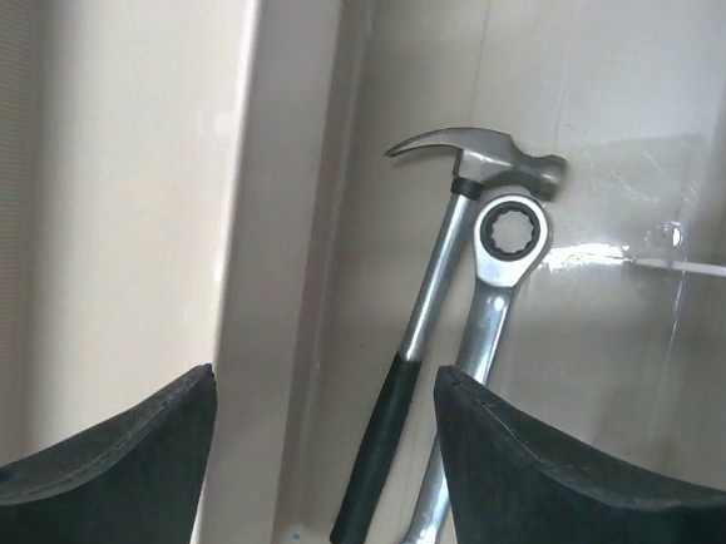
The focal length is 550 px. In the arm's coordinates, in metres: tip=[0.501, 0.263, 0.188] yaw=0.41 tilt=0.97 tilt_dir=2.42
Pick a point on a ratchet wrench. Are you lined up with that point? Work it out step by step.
Ratchet wrench: at (485, 326)
Where the gripper would land if lowered vertically: (470, 331)
Error right in the picture ≈ 0.008 m
Error up in the picture ≈ 0.003 m
Picture right, in the arm's axes = (cos(yaw), sin(yaw)) = (cos(0.41), sin(0.41)) = (0.917, 0.399)
Picture up, in the arm's axes = (-sin(yaw), cos(yaw)) = (-0.399, 0.917)
Move = error right × picture right + error up × picture up = 0.008 × (0.917, 0.399) + 0.003 × (-0.399, 0.917) = (0.006, 0.006) m
New position = tip + move = (0.501, 0.263) + (0.006, 0.006) = (0.507, 0.269) m
Length of the move = √(0.006² + 0.006²) = 0.008 m
Lined up (within 0.02 m)? 0.008 < 0.02, so yes
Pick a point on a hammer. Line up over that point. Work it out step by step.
Hammer: at (404, 385)
Where the gripper would land if lowered vertically: (470, 331)
Error right in the picture ≈ -0.034 m
Error up in the picture ≈ -0.030 m
Picture right, in the arm's axes = (cos(yaw), sin(yaw)) = (cos(0.41), sin(0.41)) = (0.917, 0.399)
Picture up, in the arm's axes = (-sin(yaw), cos(yaw)) = (-0.399, 0.917)
Move = error right × picture right + error up × picture up = -0.034 × (0.917, 0.399) + (-0.030) × (-0.399, 0.917) = (-0.019, -0.041) m
New position = tip + move = (0.501, 0.263) + (-0.019, -0.041) = (0.482, 0.222) m
Length of the move = √((-0.019)² + (-0.041)²) = 0.045 m
Lined up before moving (within 0.02 m)? 0.045 ≥ 0.02, so no
